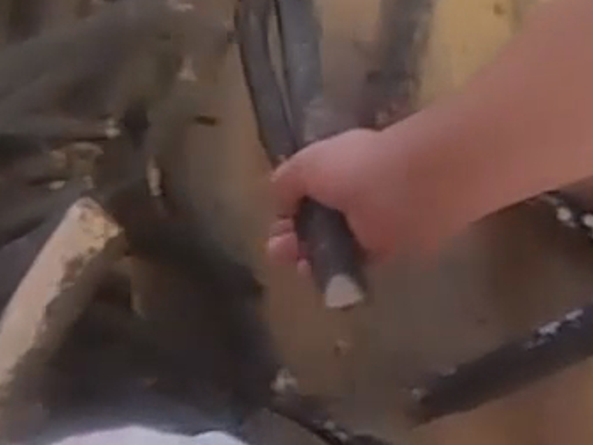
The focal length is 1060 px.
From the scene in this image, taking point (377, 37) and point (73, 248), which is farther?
point (377, 37)

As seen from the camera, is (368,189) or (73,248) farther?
(73,248)

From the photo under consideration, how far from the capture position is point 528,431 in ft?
2.465

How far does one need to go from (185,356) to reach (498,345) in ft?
0.729

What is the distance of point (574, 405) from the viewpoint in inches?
29.79

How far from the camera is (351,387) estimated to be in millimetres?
721

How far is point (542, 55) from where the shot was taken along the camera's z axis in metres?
0.443

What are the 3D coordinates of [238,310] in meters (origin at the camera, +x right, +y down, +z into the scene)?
(-0.039, 0.058, 0.708)

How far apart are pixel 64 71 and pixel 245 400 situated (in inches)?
9.54

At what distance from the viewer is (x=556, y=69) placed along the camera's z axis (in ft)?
1.445

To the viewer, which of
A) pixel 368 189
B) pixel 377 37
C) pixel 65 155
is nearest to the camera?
pixel 368 189

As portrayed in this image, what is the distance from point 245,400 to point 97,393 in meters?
0.094

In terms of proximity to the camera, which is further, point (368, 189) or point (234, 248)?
point (234, 248)

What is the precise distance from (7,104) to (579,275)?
401 mm

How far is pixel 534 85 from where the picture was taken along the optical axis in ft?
1.474

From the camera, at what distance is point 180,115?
0.758 m

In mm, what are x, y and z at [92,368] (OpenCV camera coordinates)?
(-130, 93, 670)

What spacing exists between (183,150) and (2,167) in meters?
0.136

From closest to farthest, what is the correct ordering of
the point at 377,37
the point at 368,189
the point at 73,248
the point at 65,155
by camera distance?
1. the point at 368,189
2. the point at 73,248
3. the point at 65,155
4. the point at 377,37

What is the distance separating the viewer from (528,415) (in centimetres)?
75.4

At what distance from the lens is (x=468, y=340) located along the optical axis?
2.485 feet

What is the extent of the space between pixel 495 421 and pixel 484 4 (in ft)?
1.083

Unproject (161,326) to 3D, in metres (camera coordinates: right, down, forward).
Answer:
(-0.089, 0.068, 0.692)
